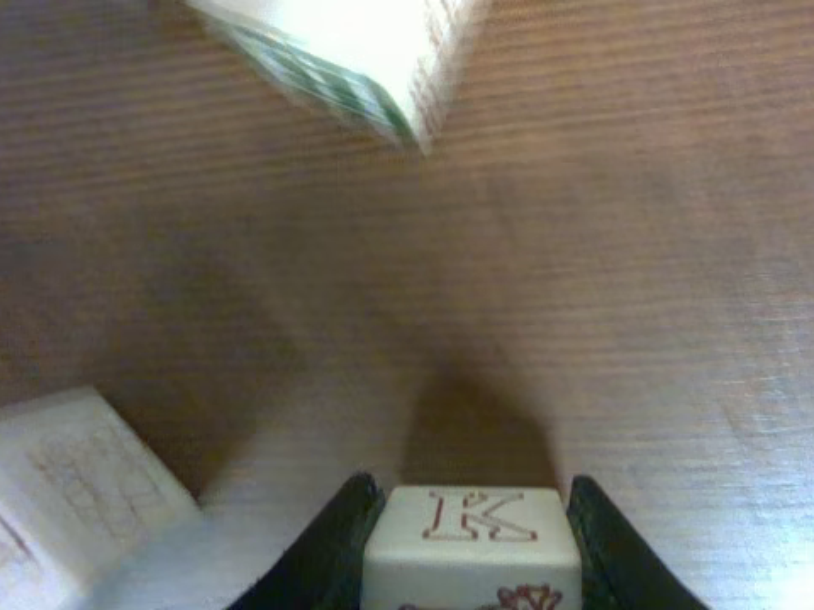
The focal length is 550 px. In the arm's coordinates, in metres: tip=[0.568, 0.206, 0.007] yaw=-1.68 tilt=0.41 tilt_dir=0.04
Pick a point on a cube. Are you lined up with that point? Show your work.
Cube: at (470, 544)
Where the gripper would land: (467, 505)
Gap right in the image ≈ 0.002 m
Gap up in the image ≈ 0.001 m
Image right, in the arm's axes = (cos(yaw), sin(yaw)) = (cos(-1.68), sin(-1.68)) = (-0.109, -0.994)
Image up, in the arm's axes = (-sin(yaw), cos(yaw)) = (0.994, -0.109)
Move = gap right · image right + gap up · image up = 0.002 · (-0.109, -0.994) + 0.001 · (0.994, -0.109) = (0.001, -0.002) m
New position = tip + move = (0.568, 0.206) + (0.001, -0.002) = (0.569, 0.204) m
Distance to move = √(0.001² + (-0.002)²) = 0.002 m
Lined up (within 0.02 m)? 0.002 < 0.02, so yes
